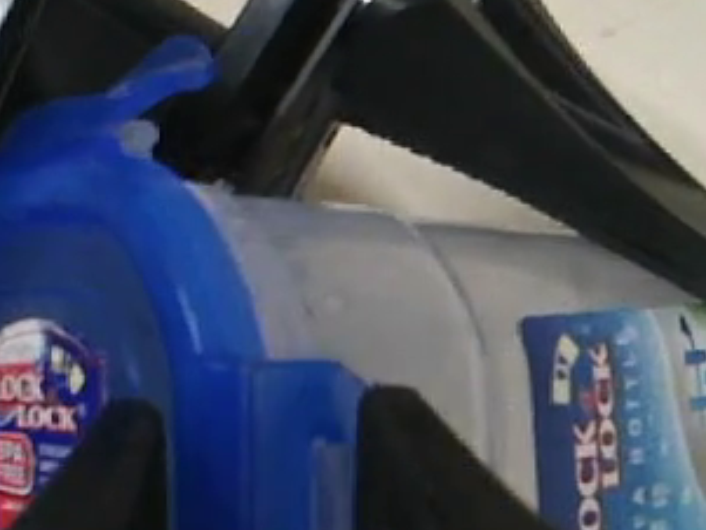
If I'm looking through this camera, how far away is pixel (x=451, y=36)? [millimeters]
156 millimeters.
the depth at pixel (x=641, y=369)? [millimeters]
173 millimeters.
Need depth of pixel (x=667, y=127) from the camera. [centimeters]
25.9 centimeters.
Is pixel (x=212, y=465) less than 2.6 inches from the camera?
No.
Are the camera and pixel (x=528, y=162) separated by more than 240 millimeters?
No.
